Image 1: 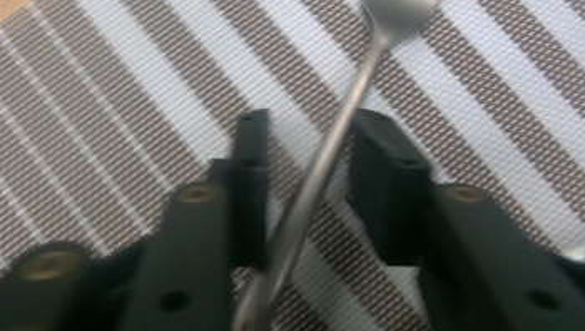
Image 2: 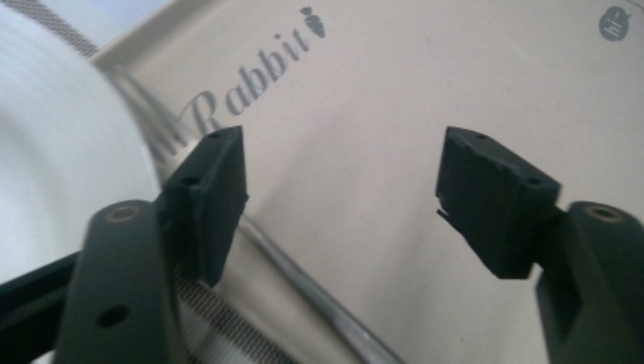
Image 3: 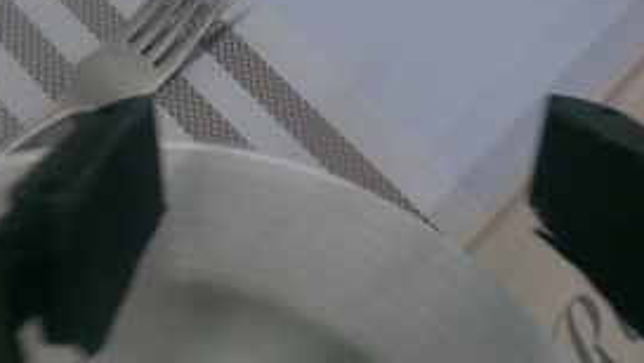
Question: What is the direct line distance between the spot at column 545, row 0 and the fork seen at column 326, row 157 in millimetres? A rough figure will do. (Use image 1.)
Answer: 91

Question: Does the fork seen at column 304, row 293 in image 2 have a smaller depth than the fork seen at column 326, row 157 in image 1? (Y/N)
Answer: N

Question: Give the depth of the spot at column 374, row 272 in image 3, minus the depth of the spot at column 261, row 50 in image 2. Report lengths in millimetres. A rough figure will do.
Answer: -47

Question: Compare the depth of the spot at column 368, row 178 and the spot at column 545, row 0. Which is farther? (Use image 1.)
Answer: spot at column 545, row 0

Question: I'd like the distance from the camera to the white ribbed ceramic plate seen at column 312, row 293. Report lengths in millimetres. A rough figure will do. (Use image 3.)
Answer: 114

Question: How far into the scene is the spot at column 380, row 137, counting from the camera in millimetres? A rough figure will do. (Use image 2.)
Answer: 157

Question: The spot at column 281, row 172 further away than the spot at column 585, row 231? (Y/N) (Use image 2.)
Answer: Y

